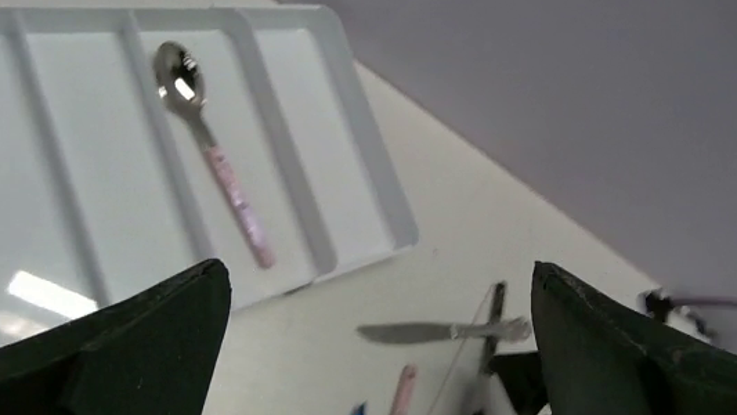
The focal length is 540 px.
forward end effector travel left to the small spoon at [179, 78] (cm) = 30
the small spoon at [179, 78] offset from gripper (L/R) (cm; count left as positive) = +18
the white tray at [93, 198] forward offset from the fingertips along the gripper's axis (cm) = 18
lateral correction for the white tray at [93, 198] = left
